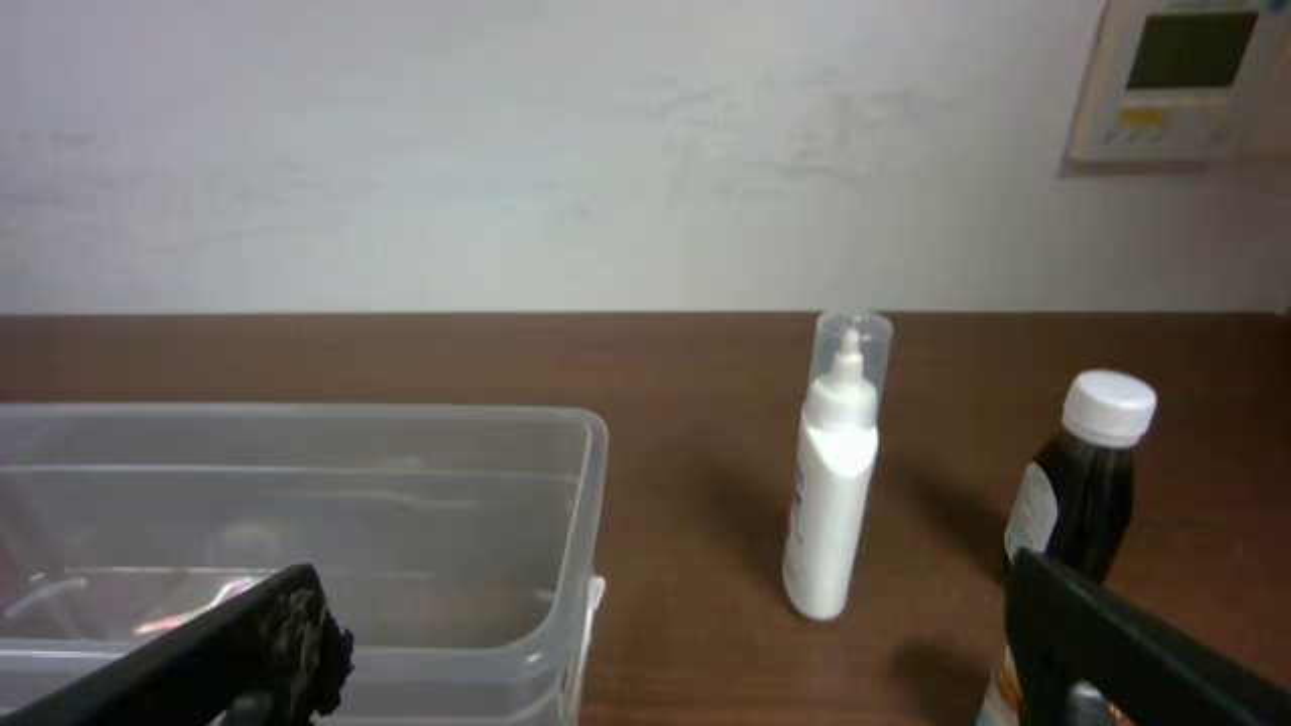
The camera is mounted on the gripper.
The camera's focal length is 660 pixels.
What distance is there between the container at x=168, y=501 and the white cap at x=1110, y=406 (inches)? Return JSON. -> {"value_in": 16.8}
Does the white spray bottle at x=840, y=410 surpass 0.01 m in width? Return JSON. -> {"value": true}
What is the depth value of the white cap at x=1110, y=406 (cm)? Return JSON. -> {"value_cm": 26.3}
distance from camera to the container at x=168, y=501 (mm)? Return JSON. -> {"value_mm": 317}
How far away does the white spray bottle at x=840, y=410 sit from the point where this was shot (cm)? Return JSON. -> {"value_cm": 25.9}
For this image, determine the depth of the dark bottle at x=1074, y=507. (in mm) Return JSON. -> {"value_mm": 282}
